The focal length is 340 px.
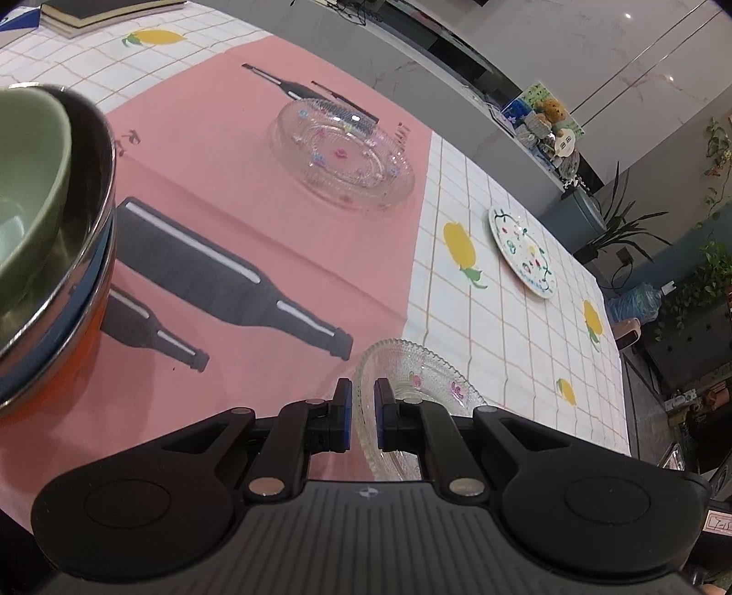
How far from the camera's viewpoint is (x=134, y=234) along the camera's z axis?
162 millimetres

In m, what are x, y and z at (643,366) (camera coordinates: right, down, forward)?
(2.320, 0.506, 2.142)

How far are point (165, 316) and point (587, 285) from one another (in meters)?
0.696

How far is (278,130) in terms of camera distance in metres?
0.273

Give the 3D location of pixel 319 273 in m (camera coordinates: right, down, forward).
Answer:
(-0.032, -0.021, 0.226)

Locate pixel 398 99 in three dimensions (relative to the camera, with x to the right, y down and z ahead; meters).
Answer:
(0.136, -0.881, 1.264)

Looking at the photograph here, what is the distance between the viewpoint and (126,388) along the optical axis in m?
0.129

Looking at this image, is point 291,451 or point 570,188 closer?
point 291,451

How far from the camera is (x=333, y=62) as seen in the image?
3.838 feet

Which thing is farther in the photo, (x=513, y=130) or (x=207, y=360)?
(x=513, y=130)

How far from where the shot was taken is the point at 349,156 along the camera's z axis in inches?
12.15

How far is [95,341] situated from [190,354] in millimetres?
52

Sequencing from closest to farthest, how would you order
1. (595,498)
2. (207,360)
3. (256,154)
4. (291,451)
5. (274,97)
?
(595,498) < (291,451) < (207,360) < (256,154) < (274,97)

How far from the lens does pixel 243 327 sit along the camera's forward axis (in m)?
0.179

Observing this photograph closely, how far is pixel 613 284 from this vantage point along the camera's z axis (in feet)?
6.635

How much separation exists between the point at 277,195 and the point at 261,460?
8.22 inches

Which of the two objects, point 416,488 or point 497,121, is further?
point 497,121

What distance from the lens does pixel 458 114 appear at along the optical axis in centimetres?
126.1

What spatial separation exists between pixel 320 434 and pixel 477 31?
1.716m

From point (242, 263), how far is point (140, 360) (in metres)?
0.085

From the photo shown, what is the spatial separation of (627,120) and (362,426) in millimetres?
1978

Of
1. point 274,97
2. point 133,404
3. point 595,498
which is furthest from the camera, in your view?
point 274,97

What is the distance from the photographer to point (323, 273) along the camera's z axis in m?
0.227
